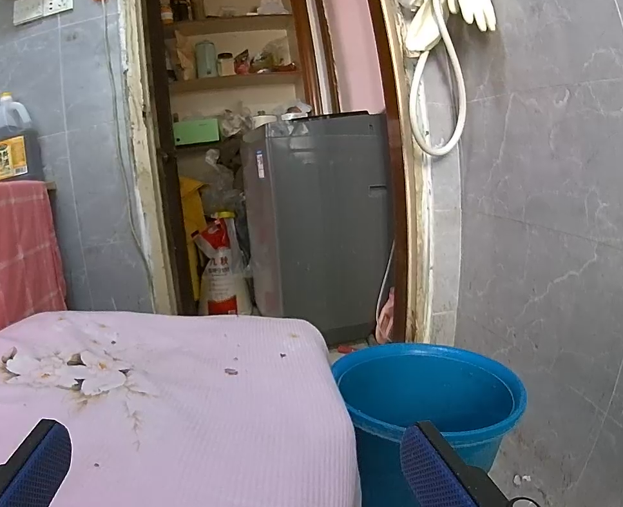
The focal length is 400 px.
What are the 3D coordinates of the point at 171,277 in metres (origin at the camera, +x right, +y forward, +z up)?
(-0.374, 1.018, -0.060)

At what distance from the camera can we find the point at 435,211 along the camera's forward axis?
3.539 ft

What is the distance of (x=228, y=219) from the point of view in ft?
6.160

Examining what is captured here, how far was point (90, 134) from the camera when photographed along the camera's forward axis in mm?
821

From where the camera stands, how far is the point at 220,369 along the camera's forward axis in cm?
40.6

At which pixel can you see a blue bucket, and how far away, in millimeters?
(427, 394), 596 millimeters

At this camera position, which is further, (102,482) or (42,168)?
(42,168)

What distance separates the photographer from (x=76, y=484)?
0.199m

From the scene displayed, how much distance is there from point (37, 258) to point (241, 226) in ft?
4.134

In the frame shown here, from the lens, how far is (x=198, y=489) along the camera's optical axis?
0.221 metres

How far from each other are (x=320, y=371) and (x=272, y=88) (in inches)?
83.13

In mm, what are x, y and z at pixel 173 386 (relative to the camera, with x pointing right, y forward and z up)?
(-132, 353, -128)

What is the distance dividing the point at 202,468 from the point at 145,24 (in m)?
1.056

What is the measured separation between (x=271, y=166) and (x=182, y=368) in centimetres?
100.0

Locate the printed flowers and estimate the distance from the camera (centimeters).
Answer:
(74, 358), 39.6 centimeters

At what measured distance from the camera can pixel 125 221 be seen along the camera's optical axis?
0.884 meters

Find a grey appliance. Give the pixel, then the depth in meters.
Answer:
(317, 213), 1.389 meters

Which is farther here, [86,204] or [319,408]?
[86,204]

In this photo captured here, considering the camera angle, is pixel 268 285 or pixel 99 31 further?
pixel 268 285

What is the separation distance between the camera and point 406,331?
118.3 cm
